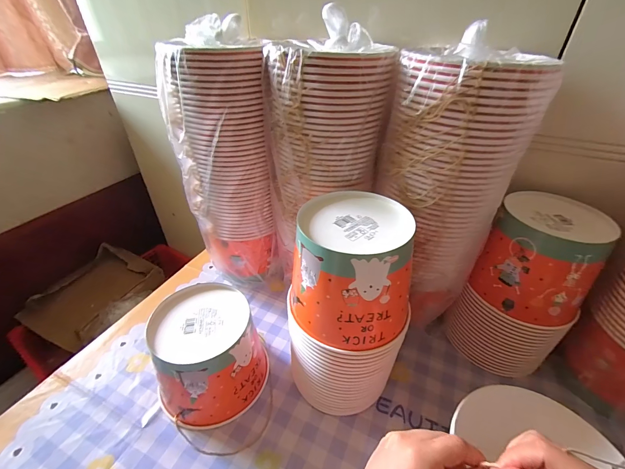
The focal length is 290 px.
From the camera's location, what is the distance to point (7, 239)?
0.68m

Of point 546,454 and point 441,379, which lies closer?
point 546,454

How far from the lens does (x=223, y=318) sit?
0.41m

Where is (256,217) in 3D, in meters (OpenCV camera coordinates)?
(-0.098, -0.031, 0.512)

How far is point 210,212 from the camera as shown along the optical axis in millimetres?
509

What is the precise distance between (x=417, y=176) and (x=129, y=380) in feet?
1.71

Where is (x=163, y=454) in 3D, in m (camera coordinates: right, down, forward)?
(-0.194, 0.286, 0.388)

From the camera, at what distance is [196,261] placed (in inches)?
27.25

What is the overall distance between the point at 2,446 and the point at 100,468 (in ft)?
0.45

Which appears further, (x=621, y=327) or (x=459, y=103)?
(x=621, y=327)

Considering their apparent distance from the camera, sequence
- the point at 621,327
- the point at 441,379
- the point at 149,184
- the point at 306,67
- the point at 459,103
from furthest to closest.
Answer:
the point at 149,184
the point at 441,379
the point at 621,327
the point at 306,67
the point at 459,103

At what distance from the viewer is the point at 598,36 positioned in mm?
427

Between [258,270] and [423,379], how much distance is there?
0.35 m

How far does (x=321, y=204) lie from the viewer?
0.37 meters

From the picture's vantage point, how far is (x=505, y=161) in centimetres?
32.1

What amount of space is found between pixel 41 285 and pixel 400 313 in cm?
103.5

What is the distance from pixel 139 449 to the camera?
39.2cm

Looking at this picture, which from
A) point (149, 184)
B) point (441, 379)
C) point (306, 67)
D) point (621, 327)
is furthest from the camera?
point (149, 184)

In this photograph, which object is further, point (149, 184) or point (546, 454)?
point (149, 184)

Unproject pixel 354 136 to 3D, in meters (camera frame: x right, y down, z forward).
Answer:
(0.053, -0.123, 0.367)

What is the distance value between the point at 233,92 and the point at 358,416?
50.0 cm

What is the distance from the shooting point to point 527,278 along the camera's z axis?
0.39 metres

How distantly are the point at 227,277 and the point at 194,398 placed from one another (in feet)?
0.94
